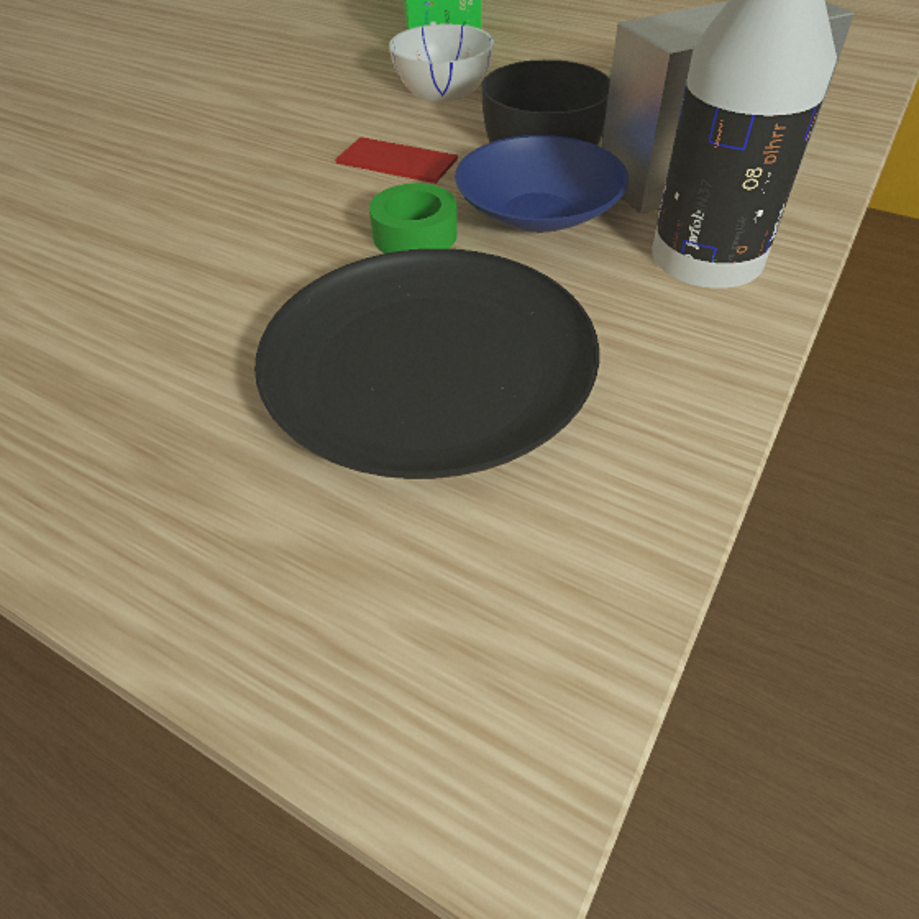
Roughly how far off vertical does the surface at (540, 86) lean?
Roughly 7 degrees

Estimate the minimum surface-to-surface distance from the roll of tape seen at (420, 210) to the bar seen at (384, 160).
Roughly 3.6 centimetres

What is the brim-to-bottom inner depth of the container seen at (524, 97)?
Roughly 3.3 centimetres

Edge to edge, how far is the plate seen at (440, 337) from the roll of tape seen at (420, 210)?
Roughly 1.4 centimetres

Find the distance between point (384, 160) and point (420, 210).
Roughly 7.5 centimetres

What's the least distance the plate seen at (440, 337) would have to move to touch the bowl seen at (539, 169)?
Roughly 2.3 centimetres

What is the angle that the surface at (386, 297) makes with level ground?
Roughly 14 degrees

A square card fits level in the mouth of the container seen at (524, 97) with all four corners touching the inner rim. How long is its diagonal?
Roughly 8.2 centimetres

